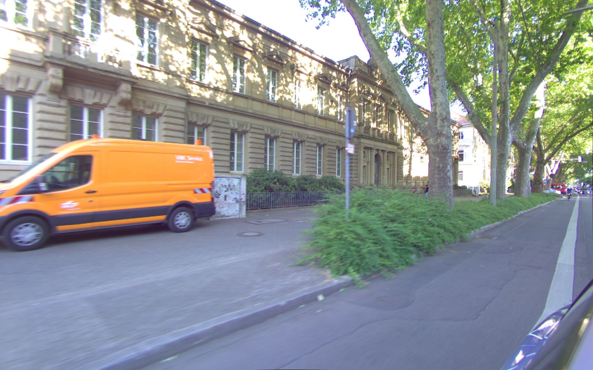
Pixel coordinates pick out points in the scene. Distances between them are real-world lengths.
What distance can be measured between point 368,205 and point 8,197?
24.0ft

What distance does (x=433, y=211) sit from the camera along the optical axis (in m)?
7.87

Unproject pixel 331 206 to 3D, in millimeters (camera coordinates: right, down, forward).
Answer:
(837, 524, 6643)

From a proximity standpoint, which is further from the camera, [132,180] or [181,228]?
[181,228]

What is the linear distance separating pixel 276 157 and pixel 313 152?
11.4ft

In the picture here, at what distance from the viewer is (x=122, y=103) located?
39.9ft

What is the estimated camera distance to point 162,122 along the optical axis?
536 inches

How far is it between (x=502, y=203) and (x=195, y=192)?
583 inches

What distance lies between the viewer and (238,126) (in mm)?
17080

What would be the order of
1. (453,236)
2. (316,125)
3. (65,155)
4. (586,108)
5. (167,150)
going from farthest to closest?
1. (586,108)
2. (316,125)
3. (167,150)
4. (453,236)
5. (65,155)

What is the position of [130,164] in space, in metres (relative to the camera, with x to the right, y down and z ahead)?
(-4.00, -0.41, 7.57)

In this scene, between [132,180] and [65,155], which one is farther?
[132,180]

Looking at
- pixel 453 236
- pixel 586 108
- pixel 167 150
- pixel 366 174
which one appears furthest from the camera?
pixel 586 108

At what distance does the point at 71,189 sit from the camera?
22.0ft

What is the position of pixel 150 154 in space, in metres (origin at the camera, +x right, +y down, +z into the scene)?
(-3.67, -0.67, 7.93)

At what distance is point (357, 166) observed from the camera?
25005 millimetres

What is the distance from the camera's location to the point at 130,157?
759 cm

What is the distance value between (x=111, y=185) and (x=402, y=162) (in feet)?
99.3

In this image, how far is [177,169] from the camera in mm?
8423

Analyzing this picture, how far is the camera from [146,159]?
7.83m

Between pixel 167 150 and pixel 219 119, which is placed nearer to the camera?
pixel 167 150

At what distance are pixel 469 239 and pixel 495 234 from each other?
5.46 feet

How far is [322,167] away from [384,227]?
1693cm
